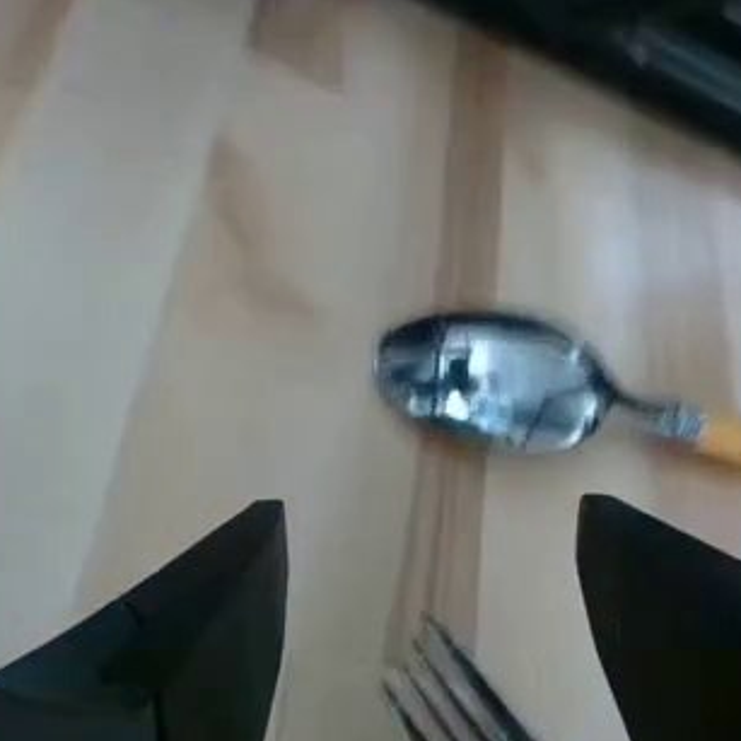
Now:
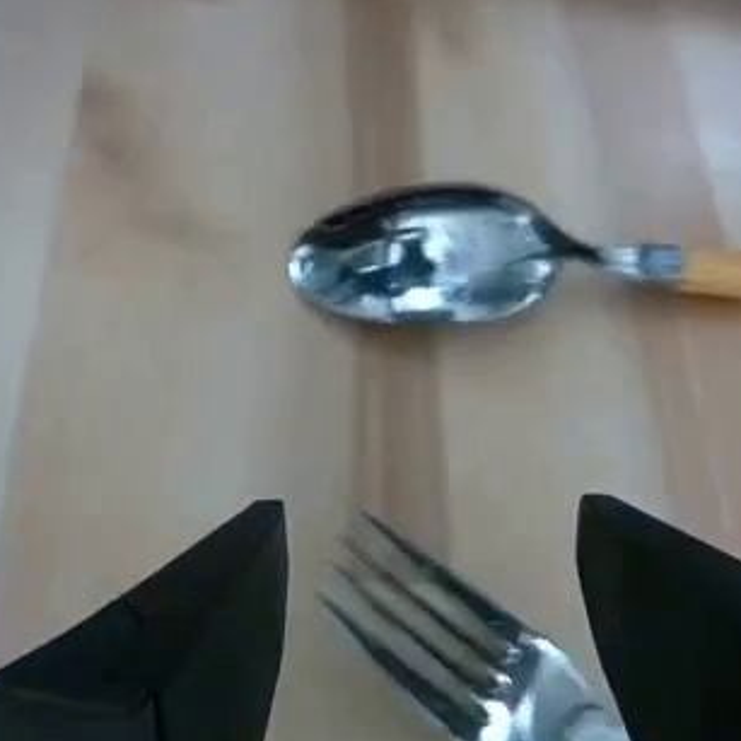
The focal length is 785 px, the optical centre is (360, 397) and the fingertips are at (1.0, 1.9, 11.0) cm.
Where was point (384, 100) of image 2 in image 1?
[472, 214]
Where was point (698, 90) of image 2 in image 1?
[730, 261]
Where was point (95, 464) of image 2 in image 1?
[177, 517]
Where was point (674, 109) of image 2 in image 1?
[710, 275]
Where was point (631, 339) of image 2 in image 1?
[648, 488]
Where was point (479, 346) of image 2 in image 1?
[521, 469]
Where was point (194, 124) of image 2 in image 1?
[305, 205]
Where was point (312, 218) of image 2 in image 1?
[399, 314]
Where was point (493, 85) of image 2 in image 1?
[565, 221]
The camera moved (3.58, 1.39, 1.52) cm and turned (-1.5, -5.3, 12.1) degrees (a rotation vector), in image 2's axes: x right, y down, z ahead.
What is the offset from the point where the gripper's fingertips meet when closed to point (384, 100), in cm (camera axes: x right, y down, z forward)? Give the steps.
Same point in image 1: (472, 214)
Lens distortion: small
With the camera's turn undone = (472, 214) rotated by (1.5, 5.3, -12.1) degrees = (503, 162)
Disparity in x = 503 - 384 = 119 px
Pixels from centre = 503 - 360 = 143 px
Depth = (focal length * move right - pixels from centre * move ahead) / disparity = (785 * 3.58 - 143 * 1.52) / 119 = (2810.3 - 217.36) / 119 = 2592.94 / 119 = 21.8 cm
Right of the camera = (x - centre x) * depth / focal length = (384 - 360) * 21.8 / 785 = 0.7 cm
Down from the camera = (y - centre y) * depth / focal length = (100 - 397) * 21.8 / 785 = -8.2 cm
From the fingertips = (right, down, depth) - fingertips = (0.7, -8.2, 21.8) - (1.0, 1.9, 11.0) = (-0.3, -10.1, 10.8) cm
Between the fingers? no
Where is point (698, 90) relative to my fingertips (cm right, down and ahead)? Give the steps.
Same point in image 1: (730, 261)
Lens distortion: small
With the camera's turn undone = (730, 261) rotated by (1.5, 5.3, -12.1) degrees = (783, 146)
Disparity in x = 783 - 698 = 85 px
Pixels from centre = 783 - 360 = 423 px
Depth = (focal length * move right - pixels from centre * move ahead) / disparity = (785 * 3.58 - 423 * 1.52) / 85 = (2810.3 - 642.96) / 85 = 2167.34 / 85 = 25.5 cm
Right of the camera ~ 11.1 cm
Down from the camera ~ -10.1 cm
From the fingertips = (right, down, depth) - fingertips = (11.1, -10.1, 25.5) - (1.0, 1.9, 11.0) = (10.1, -12.0, 14.5) cm
Between the fingers? no
